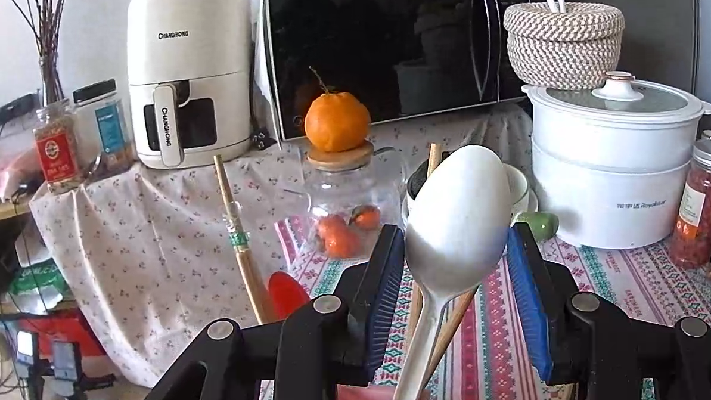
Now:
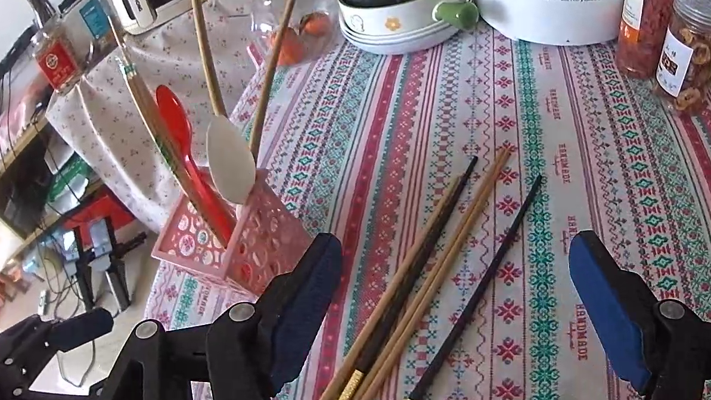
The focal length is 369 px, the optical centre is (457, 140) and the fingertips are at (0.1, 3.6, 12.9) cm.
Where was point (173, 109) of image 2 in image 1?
[286, 296]
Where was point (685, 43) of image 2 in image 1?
out of view
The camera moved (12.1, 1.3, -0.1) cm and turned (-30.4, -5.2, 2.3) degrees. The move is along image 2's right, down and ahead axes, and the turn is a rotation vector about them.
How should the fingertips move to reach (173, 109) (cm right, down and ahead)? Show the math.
Match in image 1: (286, 296)
Lens distortion: too large to triangulate
Depth by eye ≈ 18.6 cm
Right of the camera ≈ -18.5 cm
Down from the camera ≈ -2.0 cm
Offset = (right, down, depth) - fingertips = (-18.5, -2.0, 18.6) - (0.1, 3.6, 12.9) = (-18.6, -5.6, 5.7) cm
Would closing now pinch that exact spot? no
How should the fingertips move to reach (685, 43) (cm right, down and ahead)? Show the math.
Match in image 1: out of view, so can't triangulate
Depth by eye ≈ 26.2 cm
Right of the camera ≈ 19.4 cm
Down from the camera ≈ -8.3 cm
Offset = (right, down, depth) - fingertips = (19.4, -8.3, 26.2) - (0.1, 3.6, 12.9) = (19.3, -11.9, 13.3) cm
Would closing now pinch that exact spot? no
